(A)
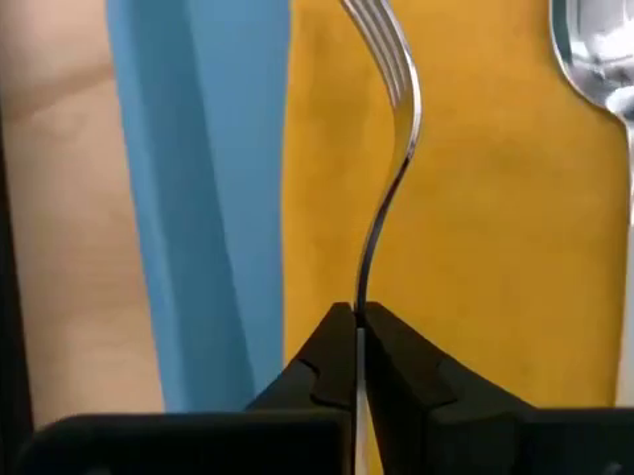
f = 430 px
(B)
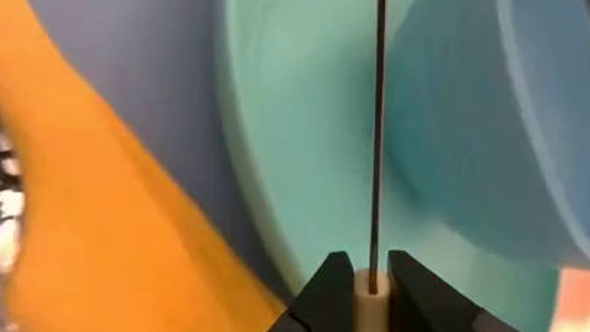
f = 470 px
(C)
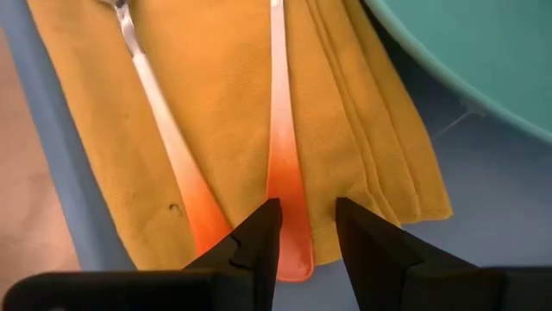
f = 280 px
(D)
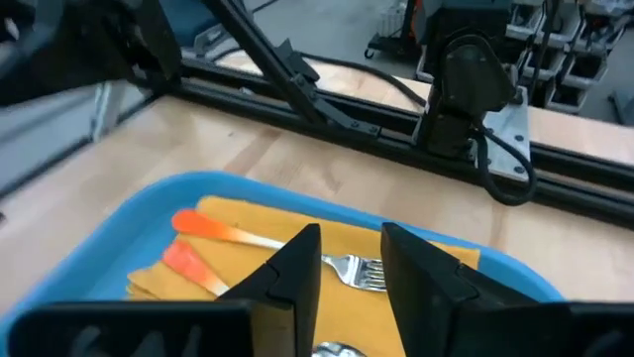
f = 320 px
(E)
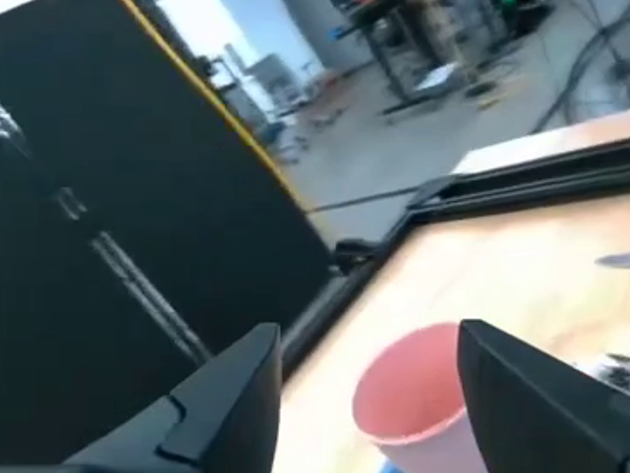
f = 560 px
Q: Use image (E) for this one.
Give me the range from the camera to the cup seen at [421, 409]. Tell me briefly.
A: The estimated depth of the cup seen at [421, 409] from the camera is 28.8 cm.
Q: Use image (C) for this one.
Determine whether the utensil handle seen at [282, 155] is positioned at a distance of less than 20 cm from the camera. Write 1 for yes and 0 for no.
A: 1
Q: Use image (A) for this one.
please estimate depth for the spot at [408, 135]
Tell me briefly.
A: The z-distance from the camera to the spot at [408, 135] is 10.9 cm.
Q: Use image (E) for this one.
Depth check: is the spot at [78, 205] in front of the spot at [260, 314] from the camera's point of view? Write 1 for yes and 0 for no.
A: 1
